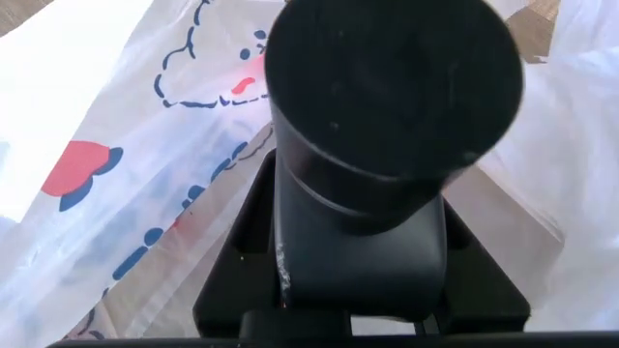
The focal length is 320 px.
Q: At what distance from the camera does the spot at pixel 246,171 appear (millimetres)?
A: 201 millimetres
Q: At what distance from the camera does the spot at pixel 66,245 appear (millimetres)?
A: 121 millimetres
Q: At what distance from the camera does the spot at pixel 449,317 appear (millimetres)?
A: 69 millimetres
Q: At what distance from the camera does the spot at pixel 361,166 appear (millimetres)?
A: 41 millimetres
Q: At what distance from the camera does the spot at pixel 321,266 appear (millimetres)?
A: 66 millimetres
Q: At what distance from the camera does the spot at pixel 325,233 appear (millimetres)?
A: 67 millimetres
